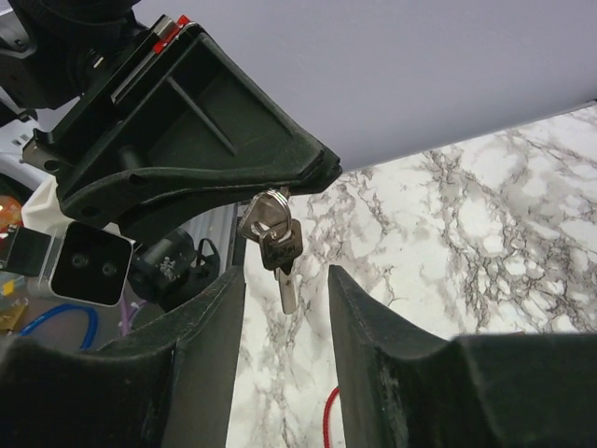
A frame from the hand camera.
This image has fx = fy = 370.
How far do I shift left or right to line up with the keys at [270, 233]?
left 0.004 metres
